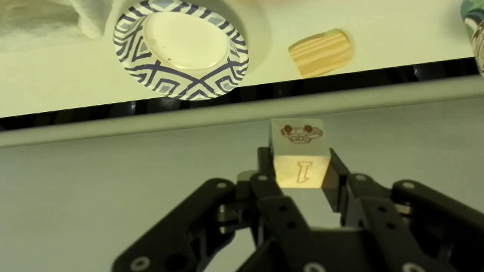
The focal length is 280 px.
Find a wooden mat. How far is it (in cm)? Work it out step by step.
Pixel: (321, 53)
Opposite edges: (294, 64), (351, 42)
Size in the image = √((351 - 294)² + (64 - 42)²) = 61 px
True size ≈ 7.1 cm
Distance from the camera = focal length × true size / size in the image = 280 × 7.1 / 61 = 32.6 cm
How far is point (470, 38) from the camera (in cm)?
27.0
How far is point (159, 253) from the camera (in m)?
0.08
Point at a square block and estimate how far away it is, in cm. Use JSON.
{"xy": [301, 172], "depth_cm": 15.4}
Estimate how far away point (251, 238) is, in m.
0.37
